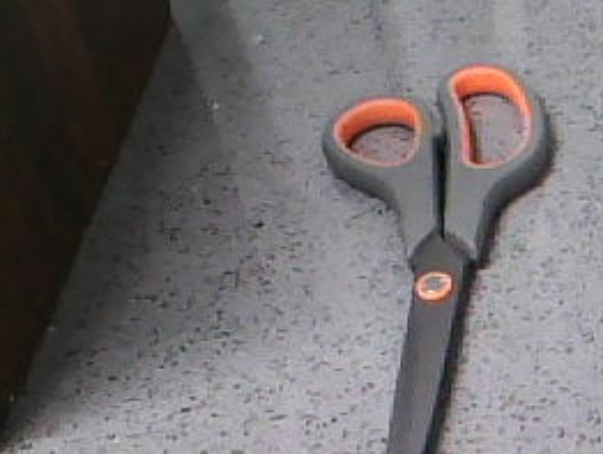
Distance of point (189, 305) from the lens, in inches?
14.2 in.
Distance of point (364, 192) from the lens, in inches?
15.1 in.
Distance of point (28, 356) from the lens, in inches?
13.9 in.
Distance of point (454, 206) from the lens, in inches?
13.8 in.
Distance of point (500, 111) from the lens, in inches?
15.9 in.
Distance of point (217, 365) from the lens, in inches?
13.2 in.
